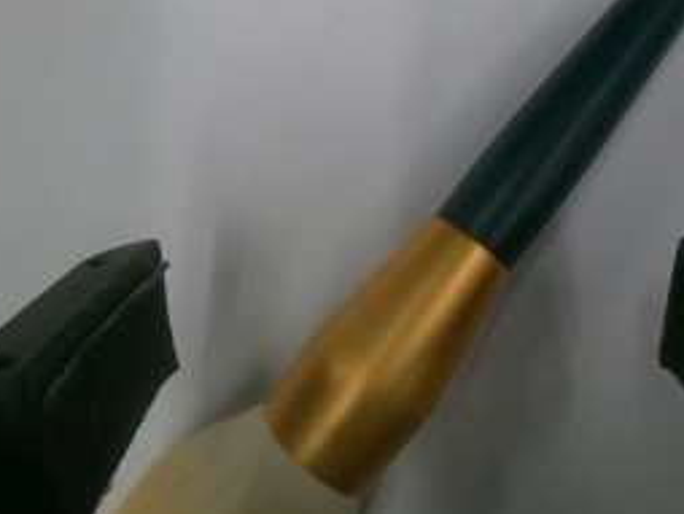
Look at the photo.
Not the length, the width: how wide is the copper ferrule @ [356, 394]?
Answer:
2.3 cm
